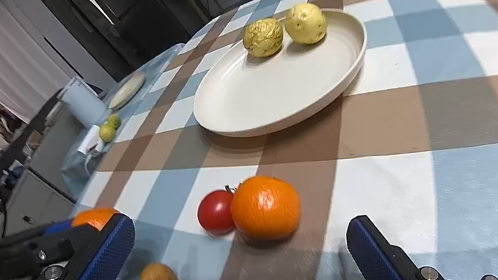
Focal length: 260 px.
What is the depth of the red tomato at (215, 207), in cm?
18.5
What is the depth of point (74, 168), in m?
0.912
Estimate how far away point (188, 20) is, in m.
2.018
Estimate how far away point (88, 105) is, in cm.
102.6
